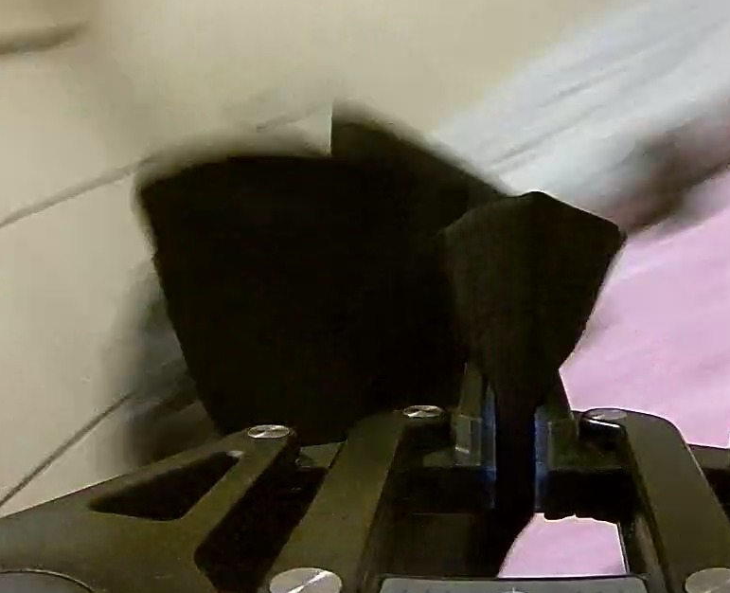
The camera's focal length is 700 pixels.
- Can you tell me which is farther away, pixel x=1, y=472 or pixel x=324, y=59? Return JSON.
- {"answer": "pixel x=324, y=59"}
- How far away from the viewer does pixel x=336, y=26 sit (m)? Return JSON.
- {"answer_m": 2.28}
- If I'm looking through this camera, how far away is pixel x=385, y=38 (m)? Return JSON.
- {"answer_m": 2.24}
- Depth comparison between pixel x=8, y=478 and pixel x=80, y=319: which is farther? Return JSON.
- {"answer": "pixel x=80, y=319"}
